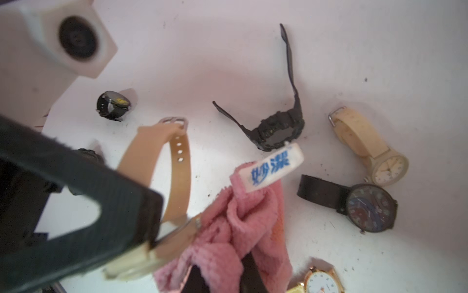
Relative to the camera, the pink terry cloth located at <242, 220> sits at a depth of 78 millimeters.
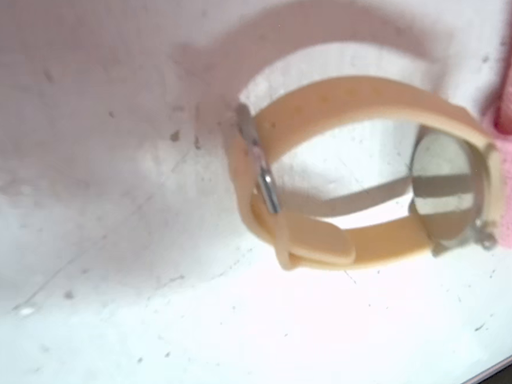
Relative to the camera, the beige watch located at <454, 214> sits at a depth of 106 millimeters.
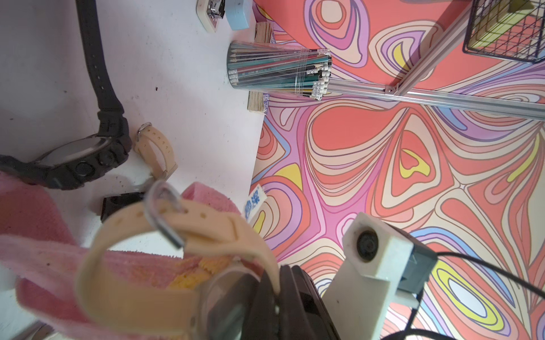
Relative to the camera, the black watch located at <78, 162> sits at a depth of 120 millimeters.
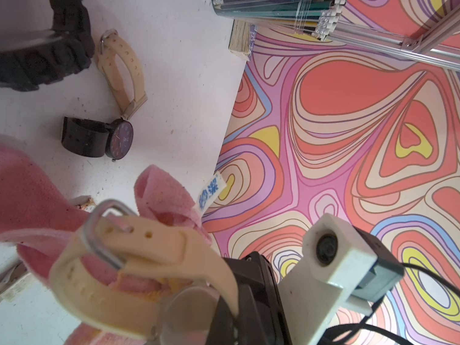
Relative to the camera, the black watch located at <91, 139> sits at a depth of 170 millimeters.
